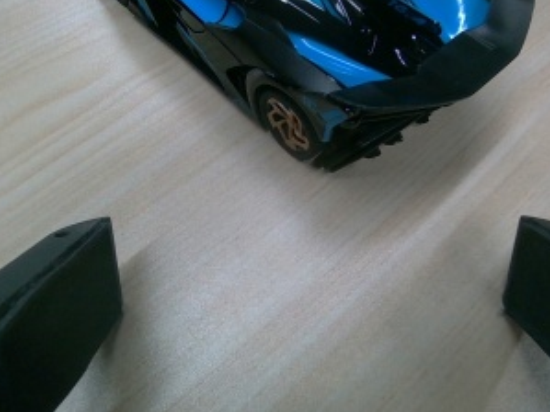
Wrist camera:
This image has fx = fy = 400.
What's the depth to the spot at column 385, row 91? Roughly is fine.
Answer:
3 inches
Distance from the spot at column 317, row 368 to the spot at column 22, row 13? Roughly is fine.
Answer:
6 inches
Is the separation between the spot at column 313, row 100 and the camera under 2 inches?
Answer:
Nope
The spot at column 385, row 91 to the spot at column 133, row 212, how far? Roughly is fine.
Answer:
3 inches
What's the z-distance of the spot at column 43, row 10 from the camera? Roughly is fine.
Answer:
6 inches
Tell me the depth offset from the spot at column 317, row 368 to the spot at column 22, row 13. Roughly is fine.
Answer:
2 inches
